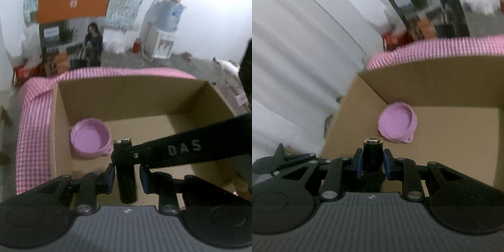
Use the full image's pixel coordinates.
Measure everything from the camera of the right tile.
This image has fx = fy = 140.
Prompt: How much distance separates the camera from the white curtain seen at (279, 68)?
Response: 78.5 centimeters

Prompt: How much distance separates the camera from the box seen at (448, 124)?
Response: 22.0 centimeters

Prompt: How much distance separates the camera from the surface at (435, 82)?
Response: 18.4 centimeters

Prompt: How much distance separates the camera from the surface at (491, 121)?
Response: 17.5 centimeters

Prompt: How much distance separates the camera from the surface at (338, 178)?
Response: 7.1 centimeters

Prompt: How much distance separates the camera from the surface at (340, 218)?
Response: 4.4 centimeters

